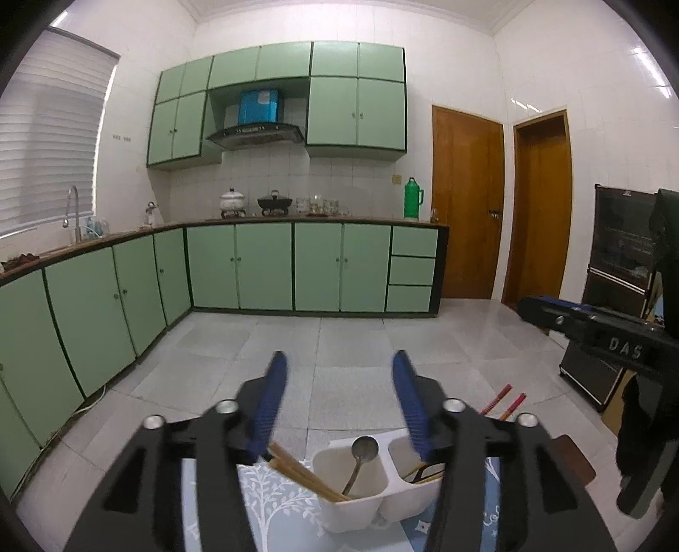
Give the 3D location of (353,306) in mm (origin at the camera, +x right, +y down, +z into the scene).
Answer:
(112, 142, 2090)

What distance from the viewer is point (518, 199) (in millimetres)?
2196

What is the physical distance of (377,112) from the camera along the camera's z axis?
1.702 meters

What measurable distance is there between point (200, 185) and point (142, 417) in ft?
7.305

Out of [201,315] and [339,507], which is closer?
[339,507]

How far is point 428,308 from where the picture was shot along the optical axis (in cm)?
210.6

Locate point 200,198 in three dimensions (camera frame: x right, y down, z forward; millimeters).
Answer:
(-1440, -933, 2290)

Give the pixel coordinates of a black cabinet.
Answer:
(615, 263)

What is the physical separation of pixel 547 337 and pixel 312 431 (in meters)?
2.097

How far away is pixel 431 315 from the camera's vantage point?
2.154 m

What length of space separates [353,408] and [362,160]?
2.094 m

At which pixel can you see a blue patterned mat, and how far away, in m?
(263, 500), 0.256 m

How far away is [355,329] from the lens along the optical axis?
6.351 ft

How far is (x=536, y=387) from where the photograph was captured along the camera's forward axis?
3.773 ft

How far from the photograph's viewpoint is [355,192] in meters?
2.336

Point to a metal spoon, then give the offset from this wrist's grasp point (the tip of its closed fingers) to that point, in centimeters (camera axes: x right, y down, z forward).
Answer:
(364,447), offset (2.7, 13.3, 10.7)

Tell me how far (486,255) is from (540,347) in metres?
1.269

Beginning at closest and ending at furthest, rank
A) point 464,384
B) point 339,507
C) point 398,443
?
point 339,507, point 398,443, point 464,384

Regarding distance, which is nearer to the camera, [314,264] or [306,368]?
[306,368]

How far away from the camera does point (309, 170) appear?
226.2 cm

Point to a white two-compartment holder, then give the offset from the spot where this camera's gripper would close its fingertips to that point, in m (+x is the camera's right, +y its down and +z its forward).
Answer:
(361, 505), offset (0.021, 0.175, 0.056)
